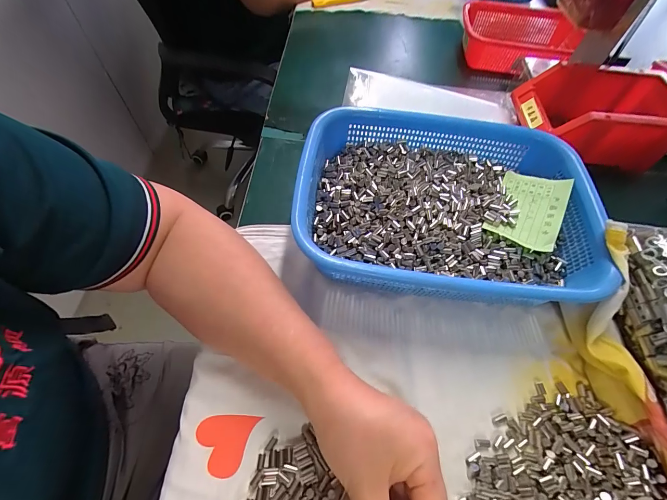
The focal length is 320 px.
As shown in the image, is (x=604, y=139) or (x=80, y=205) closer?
(x=80, y=205)

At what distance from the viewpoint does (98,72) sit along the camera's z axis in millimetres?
1060

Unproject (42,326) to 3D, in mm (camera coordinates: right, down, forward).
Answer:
(-194, 51, 211)

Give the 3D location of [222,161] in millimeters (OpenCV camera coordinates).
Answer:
(-495, -395, 1412)

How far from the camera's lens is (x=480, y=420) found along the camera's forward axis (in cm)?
26.6

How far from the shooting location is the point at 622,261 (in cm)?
26.3

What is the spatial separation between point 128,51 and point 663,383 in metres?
1.335

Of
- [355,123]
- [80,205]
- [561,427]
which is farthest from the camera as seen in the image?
[355,123]

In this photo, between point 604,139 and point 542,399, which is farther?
point 604,139

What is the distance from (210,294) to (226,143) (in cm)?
124.9

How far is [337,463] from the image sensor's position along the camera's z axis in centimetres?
19.8

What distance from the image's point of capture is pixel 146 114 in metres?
1.097

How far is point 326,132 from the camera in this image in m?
0.344

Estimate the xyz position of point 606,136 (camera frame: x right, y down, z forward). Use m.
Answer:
(0.326, -0.136, 0.378)

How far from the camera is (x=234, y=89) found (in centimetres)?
83.4

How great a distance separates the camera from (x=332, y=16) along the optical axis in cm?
61.2

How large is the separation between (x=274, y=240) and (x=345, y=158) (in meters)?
0.122

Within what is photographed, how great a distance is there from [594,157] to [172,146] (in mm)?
1141

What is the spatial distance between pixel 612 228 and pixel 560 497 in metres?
0.214

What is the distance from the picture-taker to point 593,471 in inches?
9.53

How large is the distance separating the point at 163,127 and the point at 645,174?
1.208 meters

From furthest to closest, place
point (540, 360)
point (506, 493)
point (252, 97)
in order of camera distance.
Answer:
point (252, 97) → point (540, 360) → point (506, 493)
